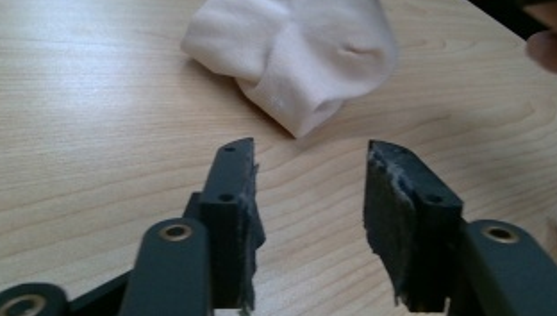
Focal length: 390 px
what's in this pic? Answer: A wrist camera view of two open gripper jaws in front of a bunched-up piece of pale fabric, with part of someone's fingers at the right edge.
Please report the distance between the lens and the spot at x=165, y=102. Answer in inches. Answer: 6.9
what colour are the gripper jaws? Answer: They're black.
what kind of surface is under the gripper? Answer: It's a light wood-grain tabletop.
